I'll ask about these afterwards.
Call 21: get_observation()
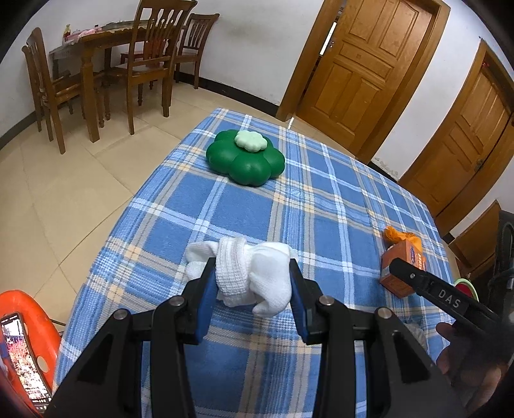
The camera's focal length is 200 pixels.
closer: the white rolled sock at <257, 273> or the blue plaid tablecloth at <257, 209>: The white rolled sock
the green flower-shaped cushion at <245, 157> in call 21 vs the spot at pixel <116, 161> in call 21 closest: The green flower-shaped cushion at <245, 157> in call 21
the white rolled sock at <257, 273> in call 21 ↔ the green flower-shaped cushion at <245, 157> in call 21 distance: 144 mm
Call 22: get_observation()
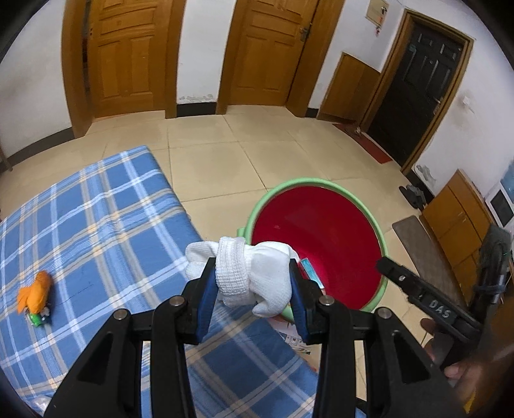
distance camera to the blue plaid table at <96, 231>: 189 mm
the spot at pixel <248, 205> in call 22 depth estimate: 1007 mm
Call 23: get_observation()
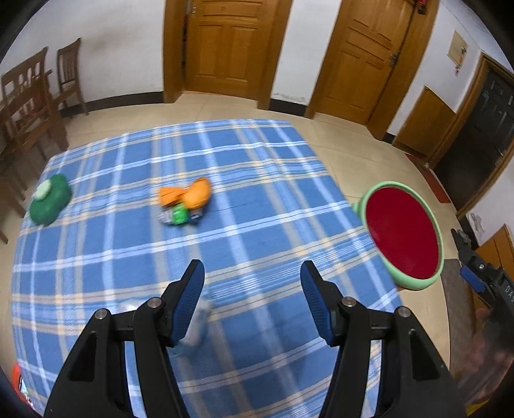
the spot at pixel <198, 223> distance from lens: 224 mm
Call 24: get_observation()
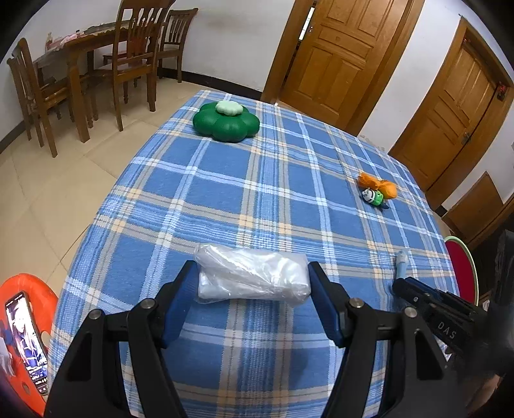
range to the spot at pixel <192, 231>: 163 mm
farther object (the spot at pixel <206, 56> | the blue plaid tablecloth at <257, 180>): The spot at pixel <206, 56>
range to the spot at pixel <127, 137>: 1044 mm
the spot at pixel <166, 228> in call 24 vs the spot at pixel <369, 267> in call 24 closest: The spot at pixel <166, 228> in call 24
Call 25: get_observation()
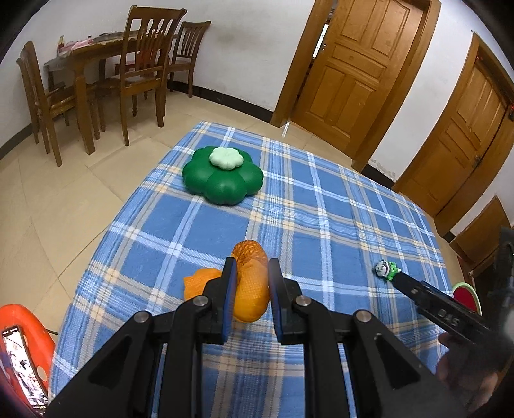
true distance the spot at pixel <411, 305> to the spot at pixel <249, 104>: 1982 mm
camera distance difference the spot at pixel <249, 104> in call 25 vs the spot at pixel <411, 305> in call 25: 1560 mm
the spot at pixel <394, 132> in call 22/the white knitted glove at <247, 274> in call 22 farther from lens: The spot at pixel <394, 132> in call 22
